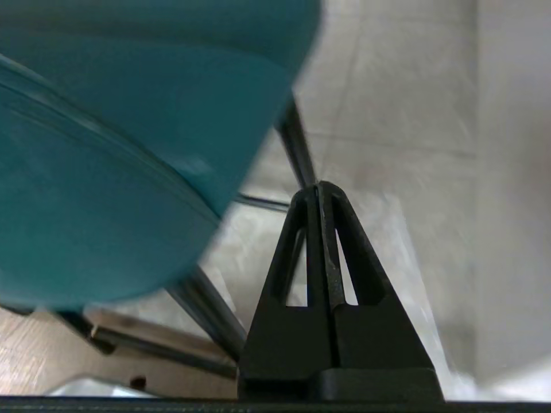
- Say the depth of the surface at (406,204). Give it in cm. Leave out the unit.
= 87.2
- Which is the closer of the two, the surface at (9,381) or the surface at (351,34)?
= surface at (9,381)
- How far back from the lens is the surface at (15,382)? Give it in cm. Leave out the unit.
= 76.4
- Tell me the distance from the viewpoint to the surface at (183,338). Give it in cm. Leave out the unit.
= 76.8
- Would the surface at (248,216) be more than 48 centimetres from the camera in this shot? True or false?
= true
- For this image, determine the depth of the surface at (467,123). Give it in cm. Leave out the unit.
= 97.7
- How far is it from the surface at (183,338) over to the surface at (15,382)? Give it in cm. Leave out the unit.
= 35.4
